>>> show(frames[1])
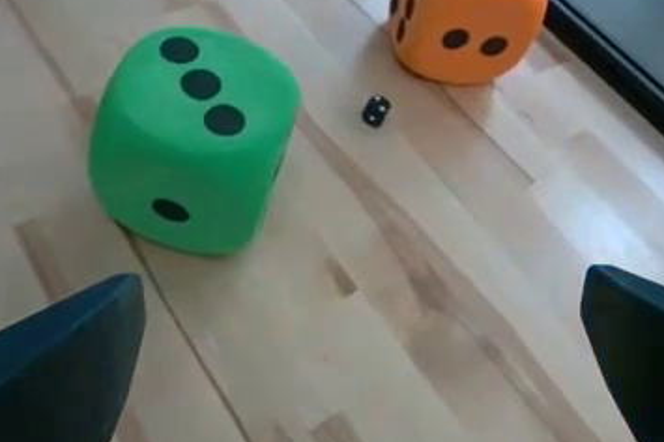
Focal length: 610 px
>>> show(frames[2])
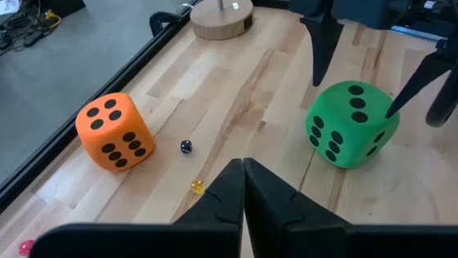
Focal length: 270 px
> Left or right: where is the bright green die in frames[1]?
left
